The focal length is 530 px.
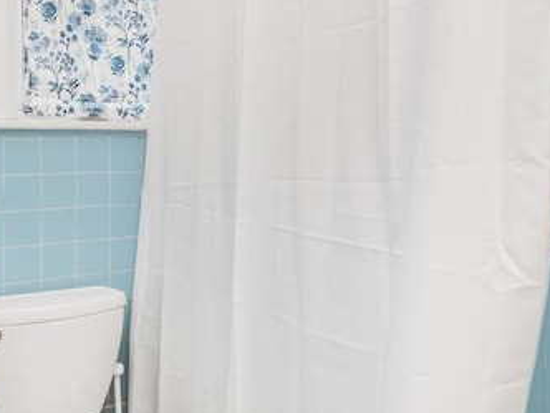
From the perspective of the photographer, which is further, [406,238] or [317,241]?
[317,241]

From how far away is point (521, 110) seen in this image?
0.72 metres

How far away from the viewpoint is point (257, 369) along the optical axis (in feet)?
3.94

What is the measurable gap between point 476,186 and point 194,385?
38.1 inches

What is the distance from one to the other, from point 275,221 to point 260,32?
1.33 feet

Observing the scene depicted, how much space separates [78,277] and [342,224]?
41.0 inches

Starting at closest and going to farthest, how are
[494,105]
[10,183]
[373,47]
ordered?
1. [494,105]
2. [373,47]
3. [10,183]

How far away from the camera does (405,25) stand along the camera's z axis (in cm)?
83

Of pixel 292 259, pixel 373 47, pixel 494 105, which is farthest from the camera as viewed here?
pixel 292 259

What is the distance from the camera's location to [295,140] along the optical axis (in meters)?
1.08

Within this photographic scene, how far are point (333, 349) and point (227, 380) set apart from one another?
0.34 meters

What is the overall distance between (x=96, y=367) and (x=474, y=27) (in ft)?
4.35

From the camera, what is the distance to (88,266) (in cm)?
171

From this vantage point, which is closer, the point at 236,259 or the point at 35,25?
the point at 236,259

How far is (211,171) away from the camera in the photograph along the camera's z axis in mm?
1360

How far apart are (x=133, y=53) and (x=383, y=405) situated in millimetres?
1374

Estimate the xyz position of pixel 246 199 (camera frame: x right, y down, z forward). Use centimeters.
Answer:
(-7, -2, 118)

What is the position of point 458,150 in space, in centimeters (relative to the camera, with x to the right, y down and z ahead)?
(25, -8, 76)

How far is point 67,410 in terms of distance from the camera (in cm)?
150

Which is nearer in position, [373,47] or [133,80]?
[373,47]

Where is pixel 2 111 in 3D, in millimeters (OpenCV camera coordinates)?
(-832, -287, 1527)

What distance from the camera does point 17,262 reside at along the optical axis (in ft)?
5.20

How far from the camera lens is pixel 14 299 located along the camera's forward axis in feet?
4.94
